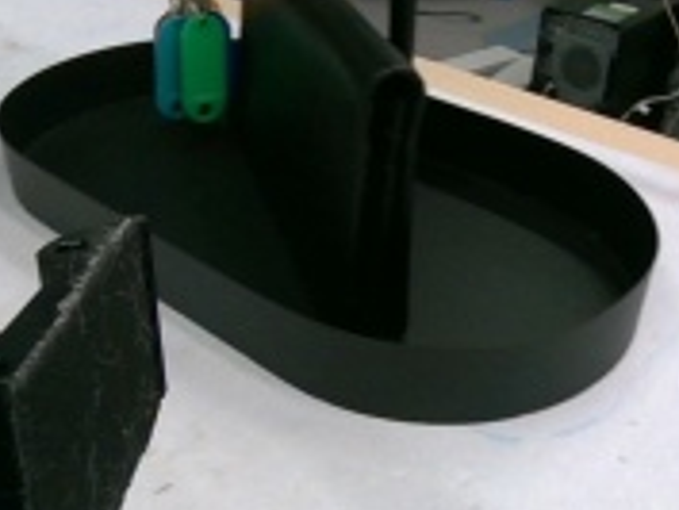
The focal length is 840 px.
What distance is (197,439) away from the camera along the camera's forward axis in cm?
24.2

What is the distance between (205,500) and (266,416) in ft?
0.118

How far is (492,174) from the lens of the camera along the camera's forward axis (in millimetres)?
362

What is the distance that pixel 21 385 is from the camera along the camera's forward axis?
2.91 inches

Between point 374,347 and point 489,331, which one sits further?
point 489,331

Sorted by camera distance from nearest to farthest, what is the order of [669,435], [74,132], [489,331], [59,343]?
[59,343] → [669,435] → [489,331] → [74,132]

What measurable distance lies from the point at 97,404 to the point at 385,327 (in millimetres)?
184

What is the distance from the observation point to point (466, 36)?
2.533 m

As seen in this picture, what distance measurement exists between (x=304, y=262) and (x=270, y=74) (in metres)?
0.079

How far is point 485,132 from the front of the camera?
1.185 feet

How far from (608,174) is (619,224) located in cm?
2.0

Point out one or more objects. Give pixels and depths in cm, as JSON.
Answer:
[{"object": "upright black block", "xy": [324, 120], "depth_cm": 27.2}, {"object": "tags", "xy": [193, 67], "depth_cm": 39.2}]

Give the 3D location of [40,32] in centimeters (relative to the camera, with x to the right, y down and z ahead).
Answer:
(-18.9, -14.0, 54.5)

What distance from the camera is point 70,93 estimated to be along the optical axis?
418mm

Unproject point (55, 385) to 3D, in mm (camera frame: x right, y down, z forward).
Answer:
(-28, 13, 81)

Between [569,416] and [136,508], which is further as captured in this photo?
[569,416]

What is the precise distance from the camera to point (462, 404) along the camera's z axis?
24.1 cm

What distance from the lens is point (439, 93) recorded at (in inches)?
19.43
